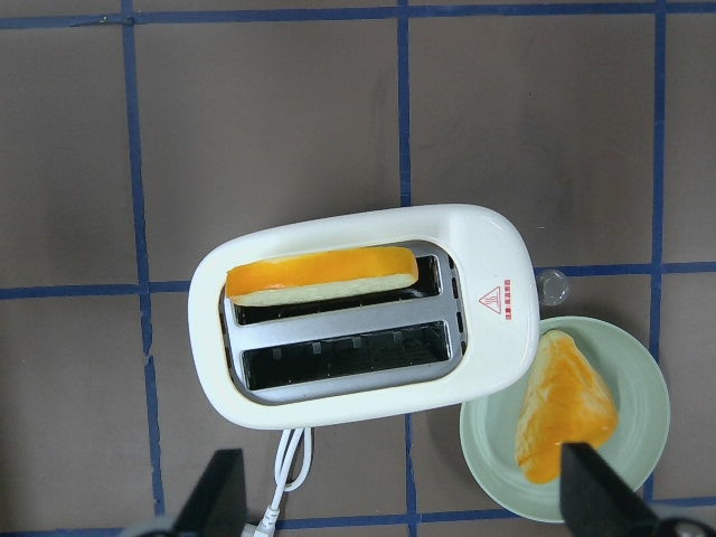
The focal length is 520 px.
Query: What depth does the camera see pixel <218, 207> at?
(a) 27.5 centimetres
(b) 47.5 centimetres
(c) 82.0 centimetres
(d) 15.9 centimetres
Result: (b) 47.5 centimetres
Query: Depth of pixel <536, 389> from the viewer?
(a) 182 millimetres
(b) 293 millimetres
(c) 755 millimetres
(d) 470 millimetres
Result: (d) 470 millimetres
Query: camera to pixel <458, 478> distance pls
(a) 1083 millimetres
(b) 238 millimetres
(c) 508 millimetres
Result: (c) 508 millimetres
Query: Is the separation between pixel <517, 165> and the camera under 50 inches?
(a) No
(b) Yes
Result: (b) Yes
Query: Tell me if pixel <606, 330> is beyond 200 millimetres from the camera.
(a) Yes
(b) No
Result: (a) Yes
